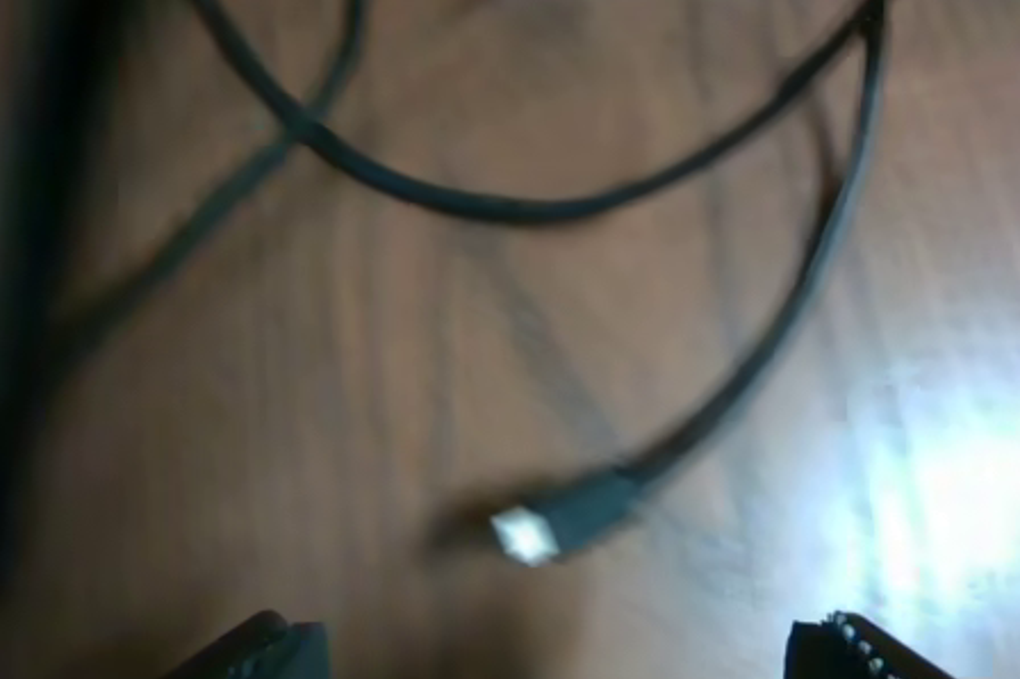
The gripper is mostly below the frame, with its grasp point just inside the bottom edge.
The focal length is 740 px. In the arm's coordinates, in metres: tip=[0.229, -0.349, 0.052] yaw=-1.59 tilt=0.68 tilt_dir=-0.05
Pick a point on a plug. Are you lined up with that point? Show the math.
Plug: pixel (554, 527)
Going straight down, the gripper lands at: (546, 621)
Offset right in the image ≈ 0.001 m
Offset up in the image ≈ 0.019 m
Image right, in the arm's axes = (cos(yaw), sin(yaw)) = (cos(-1.59), sin(-1.59)) = (-0.019, -1.000)
Image up, in the arm's axes = (-sin(yaw), cos(yaw)) = (1.000, -0.019)
Move = offset right × image right + offset up × image up = 0.001 × (-0.019, -1.000) + 0.019 × (1.000, -0.019) = (0.019, -0.001) m
Goal = tip + move = (0.229, -0.349) + (0.019, -0.001) = (0.248, -0.350) m
Length of the move = √(0.019² + (-0.001)²) = 0.019 m
Lined up (within 0.02 m)? 0.019 < 0.02, so yes
